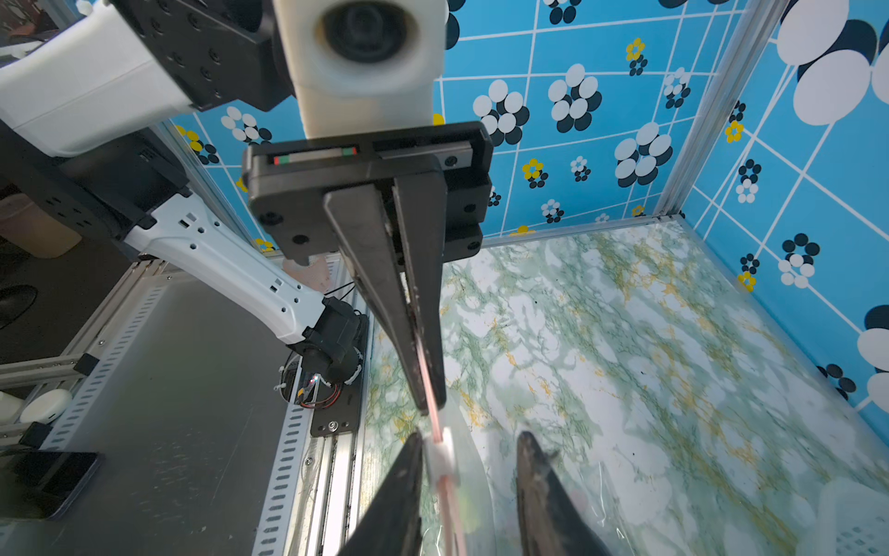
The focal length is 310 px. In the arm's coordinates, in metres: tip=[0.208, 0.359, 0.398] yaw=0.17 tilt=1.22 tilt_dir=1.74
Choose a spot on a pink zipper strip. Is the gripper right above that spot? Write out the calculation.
Pink zipper strip: pixel (429, 394)
Spot straight below the gripper: (465, 553)
Error right in the picture ≈ -0.012 m
Error up in the picture ≈ 0.017 m
Picture right, in the arm's axes = (cos(yaw), sin(yaw)) = (cos(0.17), sin(0.17)) = (0.986, 0.169)
Picture up, in the arm's axes = (-sin(yaw), cos(yaw)) = (-0.169, 0.986)
Move = error right · picture right + error up · picture up = -0.012 · (0.986, 0.169) + 0.017 · (-0.169, 0.986) = (-0.015, 0.015) m
New position = tip + move = (0.208, 0.359) + (-0.015, 0.015) = (0.193, 0.374) m
Length of the move = √((-0.015)² + 0.015²) = 0.021 m
Lined up (within 0.02 m)? 0.021 ≥ 0.02, so no
